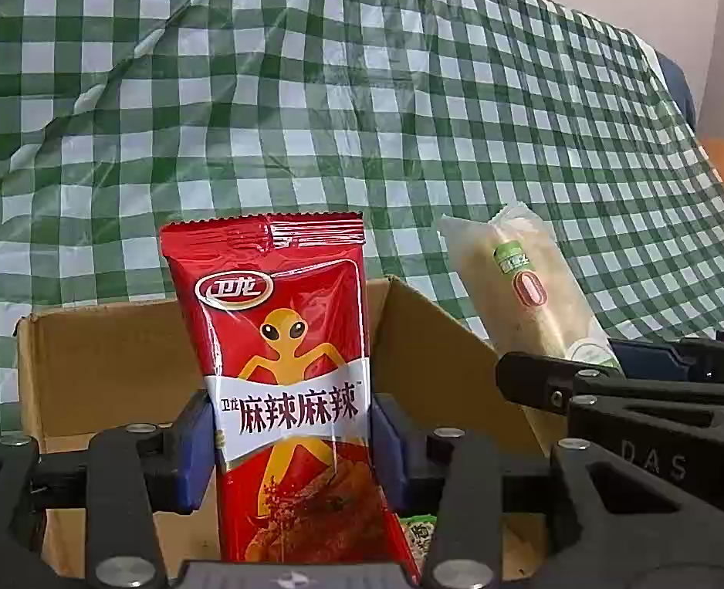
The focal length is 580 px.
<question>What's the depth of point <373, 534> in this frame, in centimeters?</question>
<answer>Roughly 15.3 centimeters.</answer>
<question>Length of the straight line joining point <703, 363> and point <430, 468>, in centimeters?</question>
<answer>Somewhere around 14.4 centimeters.</answer>
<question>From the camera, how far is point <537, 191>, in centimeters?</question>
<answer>79.1 centimeters.</answer>
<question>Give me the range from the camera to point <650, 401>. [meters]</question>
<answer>Roughly 0.138 meters from the viewpoint.</answer>
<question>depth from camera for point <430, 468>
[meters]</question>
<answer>It's about 0.104 meters away.</answer>
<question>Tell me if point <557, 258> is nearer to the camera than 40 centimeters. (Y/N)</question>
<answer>Y</answer>
